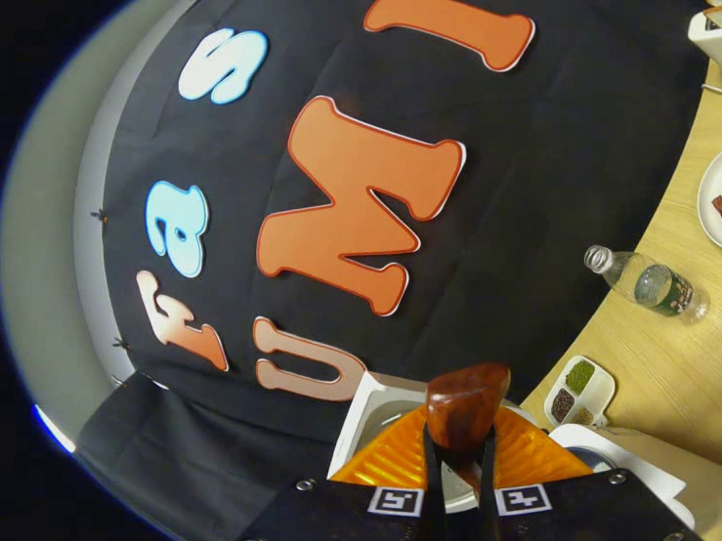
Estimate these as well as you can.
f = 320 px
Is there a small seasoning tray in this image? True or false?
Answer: True
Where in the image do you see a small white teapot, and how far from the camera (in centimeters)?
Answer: This image doesn't seem to have a small white teapot in it.
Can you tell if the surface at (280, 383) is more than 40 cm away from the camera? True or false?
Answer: True
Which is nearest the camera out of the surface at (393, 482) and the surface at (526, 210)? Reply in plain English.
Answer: The surface at (393, 482) is nearer.
